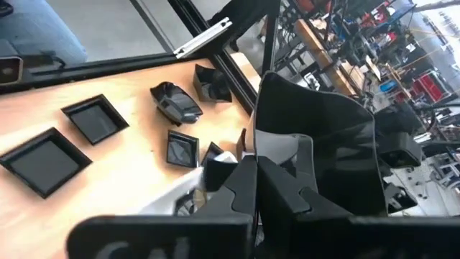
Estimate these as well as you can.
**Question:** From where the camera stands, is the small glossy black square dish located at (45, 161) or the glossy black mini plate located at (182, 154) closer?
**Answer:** The small glossy black square dish.

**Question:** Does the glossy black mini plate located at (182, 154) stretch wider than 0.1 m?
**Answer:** No.

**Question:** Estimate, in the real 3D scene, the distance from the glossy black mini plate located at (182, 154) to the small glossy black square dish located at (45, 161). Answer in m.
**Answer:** 0.188 m.

